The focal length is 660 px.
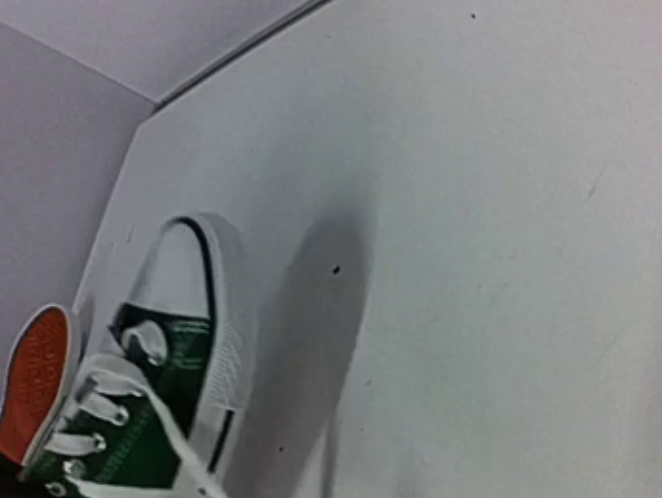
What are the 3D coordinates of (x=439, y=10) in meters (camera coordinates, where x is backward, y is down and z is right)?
(-0.412, -0.157, 0.069)

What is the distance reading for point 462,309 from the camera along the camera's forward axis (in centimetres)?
29.8

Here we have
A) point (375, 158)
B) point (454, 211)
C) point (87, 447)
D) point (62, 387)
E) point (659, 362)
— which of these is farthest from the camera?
point (62, 387)

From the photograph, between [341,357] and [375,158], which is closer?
[341,357]

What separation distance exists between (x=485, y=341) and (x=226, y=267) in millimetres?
123

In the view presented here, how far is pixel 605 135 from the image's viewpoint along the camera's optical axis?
26.9cm

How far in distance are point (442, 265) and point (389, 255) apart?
4.3 centimetres

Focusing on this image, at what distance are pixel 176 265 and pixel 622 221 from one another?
0.677ft

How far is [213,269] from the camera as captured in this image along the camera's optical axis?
0.305m

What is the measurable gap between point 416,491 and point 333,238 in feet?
0.568

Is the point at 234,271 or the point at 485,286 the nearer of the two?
the point at 485,286

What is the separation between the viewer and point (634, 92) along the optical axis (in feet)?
0.868

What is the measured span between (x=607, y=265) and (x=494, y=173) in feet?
0.286

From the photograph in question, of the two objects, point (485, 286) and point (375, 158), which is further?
point (375, 158)

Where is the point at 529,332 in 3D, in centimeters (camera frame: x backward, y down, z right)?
(-26.2, 3.4, 8.1)

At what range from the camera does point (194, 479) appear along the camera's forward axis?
277 mm

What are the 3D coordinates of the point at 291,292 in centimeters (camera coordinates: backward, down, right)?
(-41.6, 2.7, -2.5)

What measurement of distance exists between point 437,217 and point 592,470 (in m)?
0.158

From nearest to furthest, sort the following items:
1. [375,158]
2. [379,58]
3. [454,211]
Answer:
[454,211], [375,158], [379,58]

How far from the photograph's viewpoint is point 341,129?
44.9 cm

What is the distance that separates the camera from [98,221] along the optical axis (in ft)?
2.917

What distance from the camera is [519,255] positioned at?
0.283 metres

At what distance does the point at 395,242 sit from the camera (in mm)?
354
